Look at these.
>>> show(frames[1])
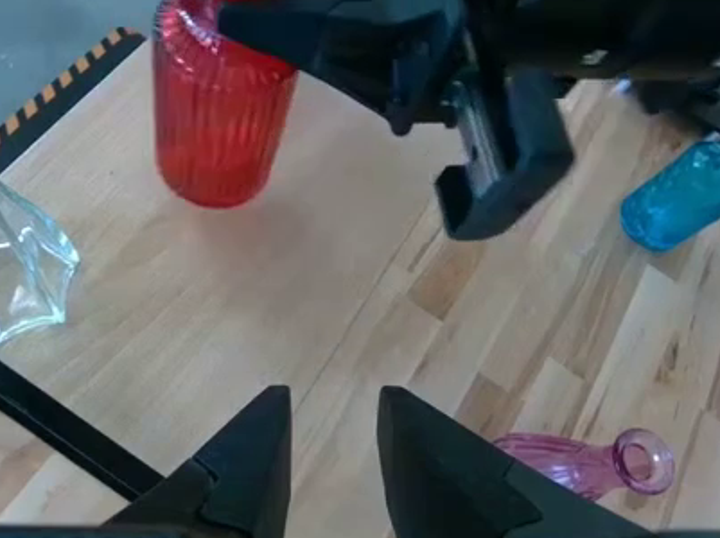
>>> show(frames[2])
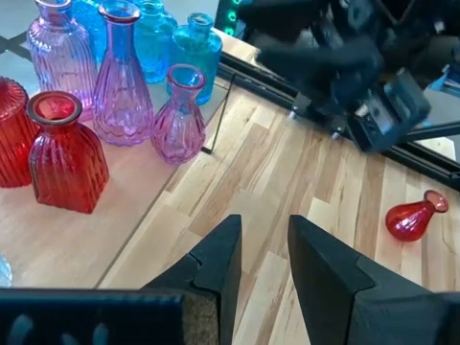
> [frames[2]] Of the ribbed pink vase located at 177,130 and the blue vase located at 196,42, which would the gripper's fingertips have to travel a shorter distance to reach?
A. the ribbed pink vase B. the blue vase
A
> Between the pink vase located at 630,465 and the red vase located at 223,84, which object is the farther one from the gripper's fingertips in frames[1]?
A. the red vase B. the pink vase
B
